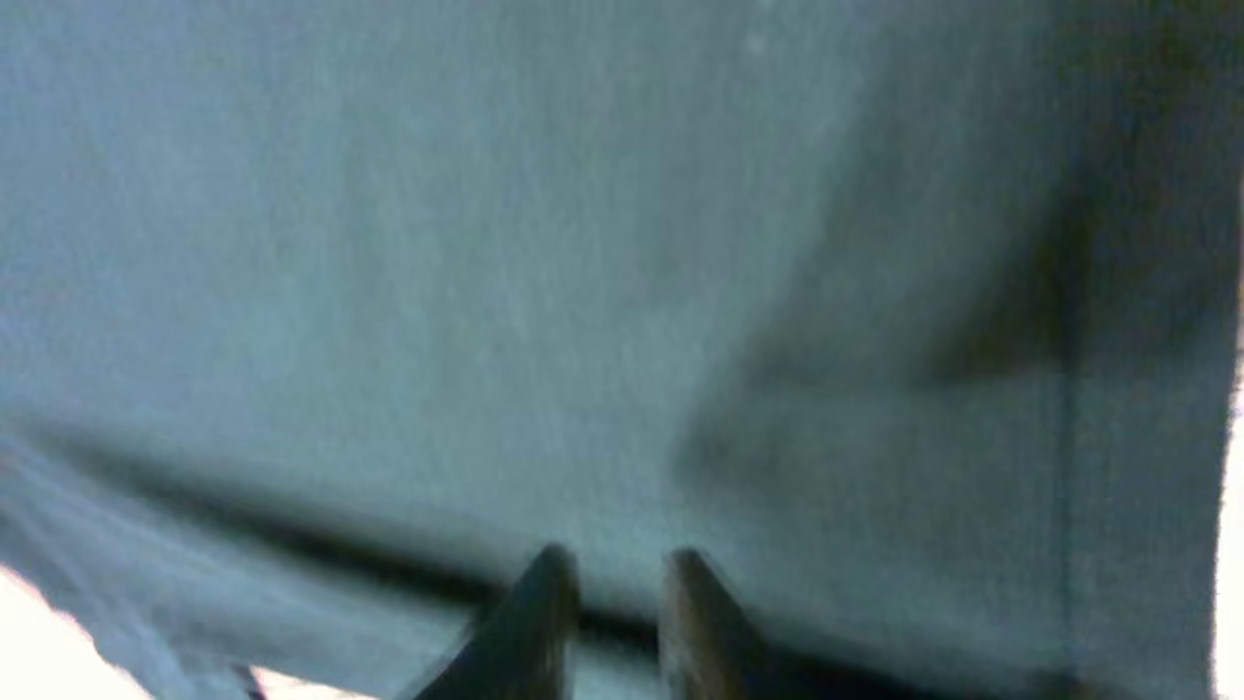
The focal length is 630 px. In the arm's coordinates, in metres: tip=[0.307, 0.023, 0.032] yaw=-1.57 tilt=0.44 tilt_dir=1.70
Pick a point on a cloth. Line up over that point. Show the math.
Cloth: pixel (735, 279)
Spot straight below the gripper: (704, 431)
Error right in the image ~ 0.004 m
Error up in the image ~ 0.033 m
Image right, in the arm's axes = (cos(yaw), sin(yaw)) = (cos(-1.57), sin(-1.57)) = (0.001, -1.000)
Image up, in the arm's axes = (-sin(yaw), cos(yaw)) = (1.000, 0.001)
Move = error right * image right + error up * image up = 0.004 * (0.001, -1.000) + 0.033 * (1.000, 0.001) = (0.033, -0.004) m
New position = tip + move = (0.307, 0.023) + (0.033, -0.004) = (0.340, 0.019) m
Length of the move = sqrt(0.033**2 + (-0.004)**2) = 0.033 m
Lined up already (within 0.02 m)? 0.033 >= 0.02, so no
